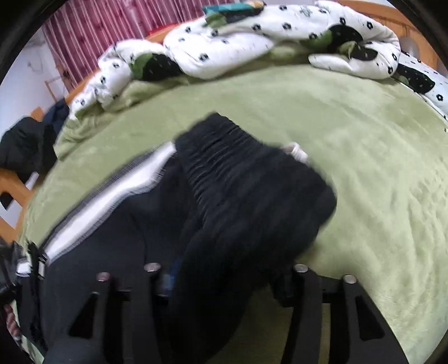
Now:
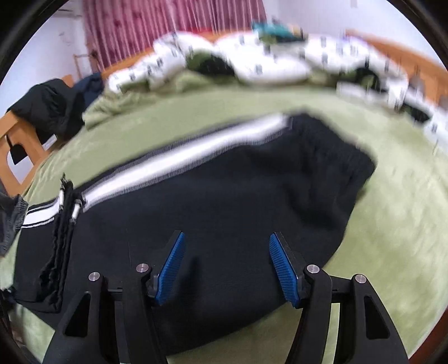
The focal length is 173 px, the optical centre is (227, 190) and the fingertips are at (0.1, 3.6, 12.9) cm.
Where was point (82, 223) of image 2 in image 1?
[48, 278]
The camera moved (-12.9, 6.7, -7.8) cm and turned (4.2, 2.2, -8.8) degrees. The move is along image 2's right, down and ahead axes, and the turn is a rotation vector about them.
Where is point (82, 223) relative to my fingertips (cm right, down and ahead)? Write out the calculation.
Match in image 1: (48, 278)
Lens distortion: too large to triangulate
Estimated depth ≈ 17.7 cm
Right of the camera ≈ -20.6 cm
Down from the camera ≈ 4.7 cm
Offset = (right, down, depth) − fingertips = (-20.6, 4.7, 17.7) − (0.1, 3.6, 12.9) = (-20.7, 1.1, 4.8) cm
Between the fingers? no
